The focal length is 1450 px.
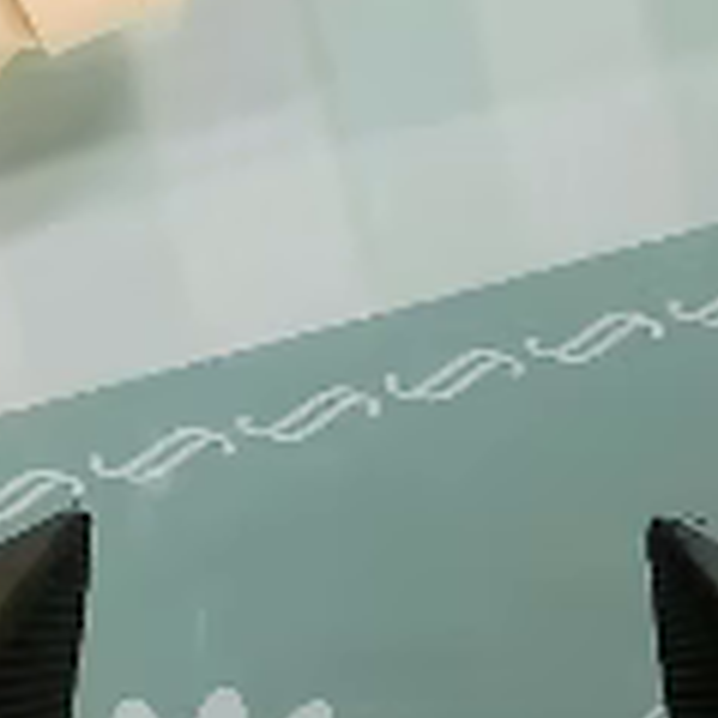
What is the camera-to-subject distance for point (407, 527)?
1.088 ft

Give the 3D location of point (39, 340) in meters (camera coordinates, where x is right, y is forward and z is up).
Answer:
(-0.070, 0.318, 0.004)

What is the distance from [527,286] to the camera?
0.329 m

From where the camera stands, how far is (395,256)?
0.325m

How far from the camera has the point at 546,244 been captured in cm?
32.9

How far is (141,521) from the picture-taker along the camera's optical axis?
325 mm

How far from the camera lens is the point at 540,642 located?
1.108 feet

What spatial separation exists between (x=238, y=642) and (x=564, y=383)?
0.095 metres

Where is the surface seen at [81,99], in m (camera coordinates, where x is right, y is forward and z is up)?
(-0.060, 0.314, 0.056)

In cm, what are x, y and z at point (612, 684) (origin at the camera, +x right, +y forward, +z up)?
(6.0, 34.1, -7.7)

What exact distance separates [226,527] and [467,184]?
0.310ft

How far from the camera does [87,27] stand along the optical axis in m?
0.267

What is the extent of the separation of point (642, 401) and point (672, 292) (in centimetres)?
2.6

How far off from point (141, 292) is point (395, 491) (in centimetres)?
7.2

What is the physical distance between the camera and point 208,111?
317mm

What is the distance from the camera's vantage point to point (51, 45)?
26.6 centimetres

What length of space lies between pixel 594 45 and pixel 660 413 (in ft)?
0.282

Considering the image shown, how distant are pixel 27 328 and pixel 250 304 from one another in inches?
1.92
